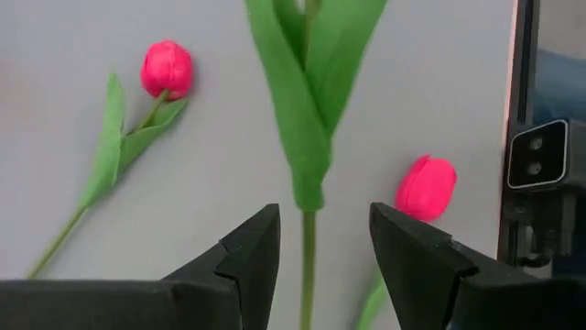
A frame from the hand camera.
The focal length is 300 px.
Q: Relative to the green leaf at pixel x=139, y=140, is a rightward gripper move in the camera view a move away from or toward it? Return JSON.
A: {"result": "away from"}
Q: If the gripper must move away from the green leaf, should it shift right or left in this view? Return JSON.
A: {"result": "right"}
